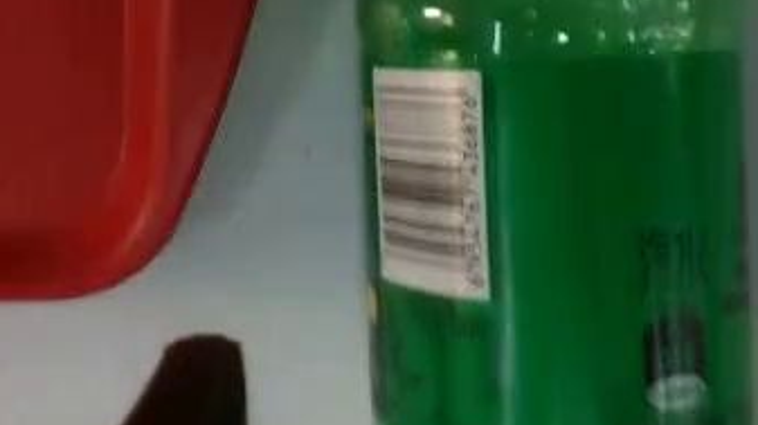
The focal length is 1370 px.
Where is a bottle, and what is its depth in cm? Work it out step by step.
Location: (552, 7)
Opposite edges: (363, 38), (739, 28)
Apparent size = √((739 - 363)² + (38 - 28)²) = 376 px
Physical size ≈ 5.8 cm
Distance = focal length · physical size / apparent size = 1370 · 5.8 / 376 = 21.1 cm
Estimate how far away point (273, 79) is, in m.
0.265
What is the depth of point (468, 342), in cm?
20.8
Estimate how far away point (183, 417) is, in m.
0.097
